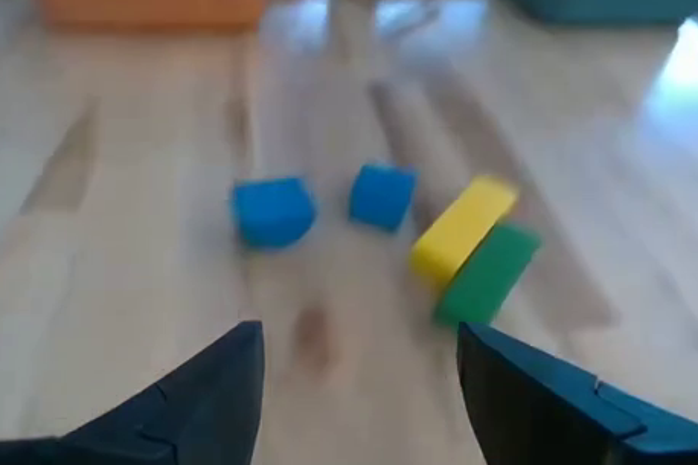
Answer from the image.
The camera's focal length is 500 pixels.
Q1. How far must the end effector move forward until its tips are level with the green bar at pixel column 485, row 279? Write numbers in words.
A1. Twelve centimetres

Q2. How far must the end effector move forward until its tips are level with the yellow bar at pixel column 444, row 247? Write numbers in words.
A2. Fourteen centimetres

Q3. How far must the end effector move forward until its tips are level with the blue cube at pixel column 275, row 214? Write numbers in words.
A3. Fourteen centimetres

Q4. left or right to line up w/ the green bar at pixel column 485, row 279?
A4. Right

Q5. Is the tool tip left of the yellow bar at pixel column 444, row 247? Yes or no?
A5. Yes

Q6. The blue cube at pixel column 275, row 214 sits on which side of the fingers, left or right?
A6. Left

